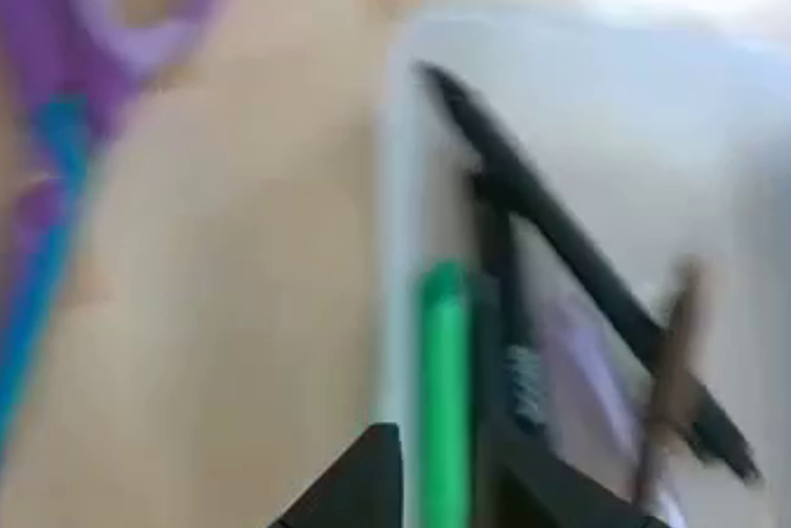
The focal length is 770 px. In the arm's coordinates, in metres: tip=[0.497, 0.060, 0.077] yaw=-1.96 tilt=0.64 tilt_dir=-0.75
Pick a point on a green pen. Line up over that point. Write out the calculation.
Green pen: pixel (447, 479)
Where the gripper would land: (338, 486)
Error right in the image ≈ 0.024 m
Error up in the image ≈ 0.001 m
Image right, in the arm's axes = (cos(yaw), sin(yaw)) = (cos(-1.96), sin(-1.96)) = (-0.379, -0.925)
Image up, in the arm's axes = (-sin(yaw), cos(yaw)) = (0.925, -0.379)
Move = error right × image right + error up × image up = 0.024 × (-0.379, -0.925) + 0.001 × (0.925, -0.379) = (-0.008, -0.023) m
New position = tip + move = (0.497, 0.060) + (-0.008, -0.023) = (0.489, 0.037) m
Length of the move = √((-0.008)² + (-0.023)²) = 0.024 m
Already lined up (within 0.02 m)? 0.024 ≥ 0.02, so no
